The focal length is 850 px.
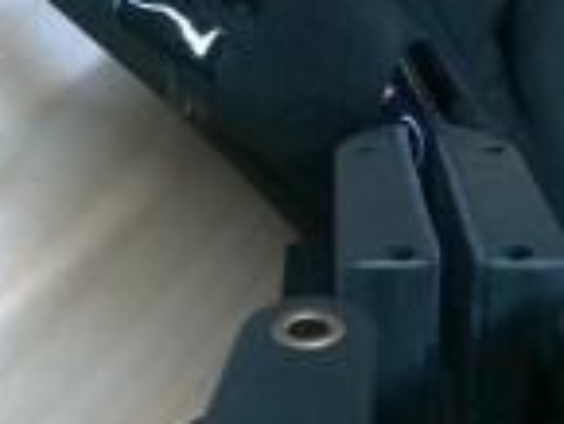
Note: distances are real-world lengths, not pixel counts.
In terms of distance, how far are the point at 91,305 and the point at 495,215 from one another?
8.6 centimetres

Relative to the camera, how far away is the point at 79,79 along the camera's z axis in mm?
172

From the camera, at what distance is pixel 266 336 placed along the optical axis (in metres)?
0.076

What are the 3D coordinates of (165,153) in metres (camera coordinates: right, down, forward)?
(-0.023, -0.012, 0.170)

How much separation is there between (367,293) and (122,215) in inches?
3.45

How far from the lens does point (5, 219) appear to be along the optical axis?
155mm

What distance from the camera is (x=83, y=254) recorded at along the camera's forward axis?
0.513 ft

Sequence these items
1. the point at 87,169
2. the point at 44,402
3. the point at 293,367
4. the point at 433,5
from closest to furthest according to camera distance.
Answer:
the point at 293,367 → the point at 44,402 → the point at 87,169 → the point at 433,5

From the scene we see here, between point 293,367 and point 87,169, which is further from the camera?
point 87,169

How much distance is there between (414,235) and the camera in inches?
3.45

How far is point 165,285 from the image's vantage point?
0.158 meters

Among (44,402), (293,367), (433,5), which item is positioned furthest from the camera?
(433,5)

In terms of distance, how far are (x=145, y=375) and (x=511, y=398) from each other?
8.1cm

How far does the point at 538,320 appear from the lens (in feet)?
0.271

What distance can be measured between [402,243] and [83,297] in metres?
0.083

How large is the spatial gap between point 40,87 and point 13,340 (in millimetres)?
51

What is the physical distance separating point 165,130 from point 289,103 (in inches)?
1.93

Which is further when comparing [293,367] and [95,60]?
[95,60]

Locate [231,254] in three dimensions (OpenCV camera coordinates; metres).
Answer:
(-0.009, 0.008, 0.165)

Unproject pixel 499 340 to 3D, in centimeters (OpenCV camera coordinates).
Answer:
(2.2, 1.3, 8.4)

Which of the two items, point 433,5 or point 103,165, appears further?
point 433,5

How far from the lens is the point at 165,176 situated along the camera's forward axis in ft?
0.552

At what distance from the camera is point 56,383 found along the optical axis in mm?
145
